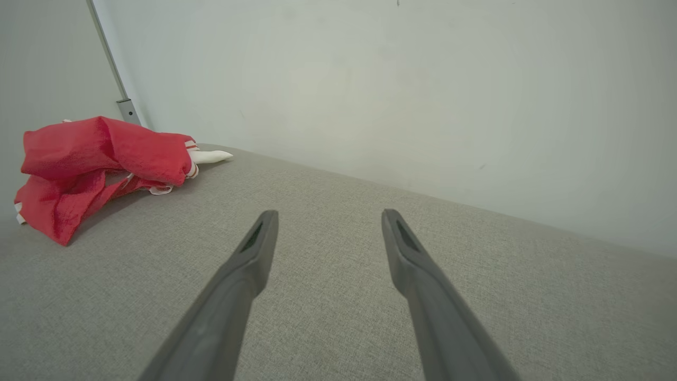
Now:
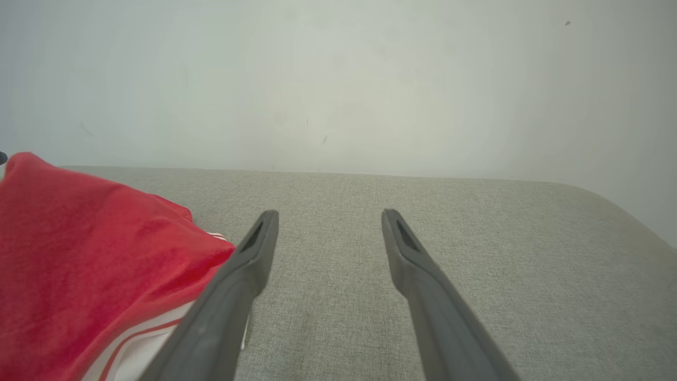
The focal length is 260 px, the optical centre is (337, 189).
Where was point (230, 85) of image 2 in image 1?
[391, 94]
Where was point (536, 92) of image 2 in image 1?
out of view
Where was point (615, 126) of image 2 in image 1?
out of view
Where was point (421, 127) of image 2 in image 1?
[623, 178]
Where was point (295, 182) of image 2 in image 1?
[466, 219]
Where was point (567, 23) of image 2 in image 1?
out of view
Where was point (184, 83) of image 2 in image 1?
[345, 87]
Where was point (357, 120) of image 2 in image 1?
[534, 154]
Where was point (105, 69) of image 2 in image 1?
[275, 64]
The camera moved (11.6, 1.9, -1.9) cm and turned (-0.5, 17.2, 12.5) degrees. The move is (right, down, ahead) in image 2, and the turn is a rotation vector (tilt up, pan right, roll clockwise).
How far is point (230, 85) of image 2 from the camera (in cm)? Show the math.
Match in image 1: (391, 94)
Lens distortion: small
With the camera's turn undone = (391, 94) rotated by (0.5, -17.2, -12.5) degrees = (291, 91)
Shift in x = 291 - 230 = 61 px
Pixels from centre = 291 - 337 = -46 px
Depth = (focal length × move right - pixels from centre × move ahead) / shift = (260 × 11.6 - (-46) × (-1.9)) / 61 = (3016 - 87.4) / 61 = 2928.6 / 61 = 48.0 cm
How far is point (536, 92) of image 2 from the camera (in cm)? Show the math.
Match in image 1: out of view, so can't triangulate
Estimated depth ≈ 40.7 cm
